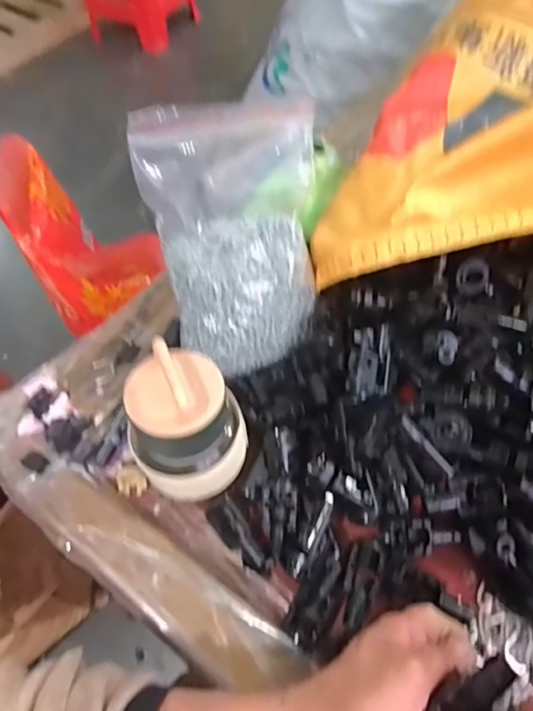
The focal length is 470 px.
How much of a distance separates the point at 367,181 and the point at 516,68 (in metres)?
0.209

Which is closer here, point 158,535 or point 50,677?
point 50,677

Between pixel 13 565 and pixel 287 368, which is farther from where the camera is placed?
pixel 13 565

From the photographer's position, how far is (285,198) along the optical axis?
16.52 inches

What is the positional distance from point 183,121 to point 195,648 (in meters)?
0.346

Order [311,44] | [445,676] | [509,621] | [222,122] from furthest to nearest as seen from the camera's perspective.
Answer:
[311,44] > [222,122] > [509,621] > [445,676]

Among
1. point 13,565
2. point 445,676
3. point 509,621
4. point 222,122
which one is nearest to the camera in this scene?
point 445,676

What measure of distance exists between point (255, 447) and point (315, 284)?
0.142m

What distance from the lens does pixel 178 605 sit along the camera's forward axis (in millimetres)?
311

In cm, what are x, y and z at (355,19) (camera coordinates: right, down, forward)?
(15.4, -58.2, 81.9)

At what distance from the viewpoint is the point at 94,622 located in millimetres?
944

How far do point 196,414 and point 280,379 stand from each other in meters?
0.111

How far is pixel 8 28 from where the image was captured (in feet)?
7.131

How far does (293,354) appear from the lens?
39.0 centimetres

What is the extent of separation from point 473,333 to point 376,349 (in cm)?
7.9

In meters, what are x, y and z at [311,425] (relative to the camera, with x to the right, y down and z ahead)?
(0.035, 0.054, 0.367)

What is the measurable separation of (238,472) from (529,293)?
0.948 ft

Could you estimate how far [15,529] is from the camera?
60.2 cm

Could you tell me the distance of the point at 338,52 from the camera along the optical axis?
85.5cm

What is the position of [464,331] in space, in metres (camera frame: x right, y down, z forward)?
(0.158, -0.020, 0.379)

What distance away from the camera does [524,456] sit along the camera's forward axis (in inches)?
12.73

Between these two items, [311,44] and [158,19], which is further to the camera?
[158,19]

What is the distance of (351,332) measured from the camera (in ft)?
1.227
